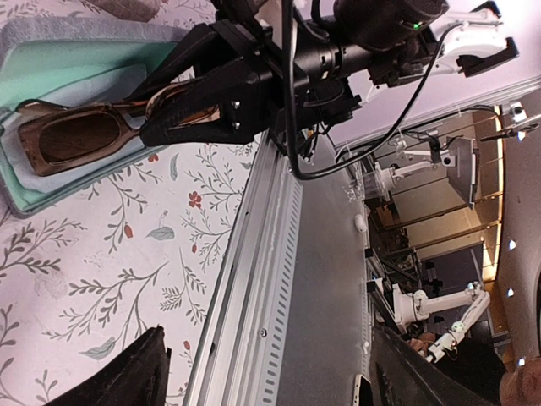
I need the actual distance from the spot at [40, 139] to the spot at [465, 253], not the on-screen one.
(1) 34.0 in
(2) 72.2 in
(3) 325.4 in
(4) 153.3 in
-> (4)
distance from camera to the spot at [172, 222]?
(1) 1.6 in
(2) 9.5 in
(3) 2.9 in
(4) 5.2 in
-> (2)
In this picture, how far from the camera is the spot at [40, 139]?
(1) 3.2 in
(2) 2.0 in
(3) 1.3 in
(4) 4.9 in
-> (4)
Depth estimate for the spot at [34, 319], please.
(1) 21.7 in
(2) 4.7 in
(3) 10.1 in
(4) 2.2 in
-> (2)
From where this photo was taken, how far away is the spot at [465, 253]?
(1) 201.8 in
(2) 67.3 in
(3) 116.5 in
(4) 38.9 in
-> (3)
Which has more distance from the camera: the spot at [248, 38] or the spot at [273, 253]?
(1) the spot at [273, 253]
(2) the spot at [248, 38]
-> (1)
